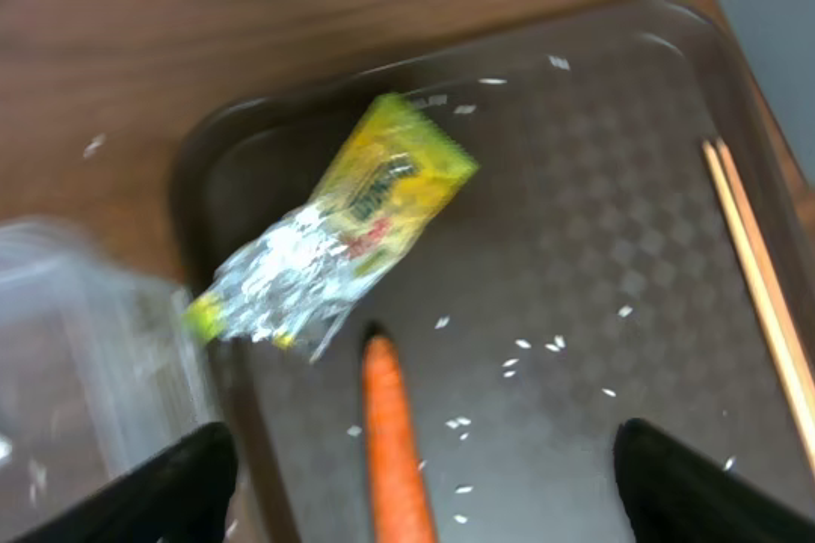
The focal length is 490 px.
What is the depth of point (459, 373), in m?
0.245
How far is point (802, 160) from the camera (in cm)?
26.5
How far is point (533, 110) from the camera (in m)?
0.259
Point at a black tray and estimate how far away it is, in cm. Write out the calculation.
Pixel: (578, 234)
Opposite edges: (225, 407), (806, 256)
Size in the image = sqrt((806 - 225)^2 + (407 - 256)^2) = 600 px
Actual size: about 31.2 cm
Distance = focal length * actual size / size in the image = 490 * 31.2 / 600 = 25.5 cm
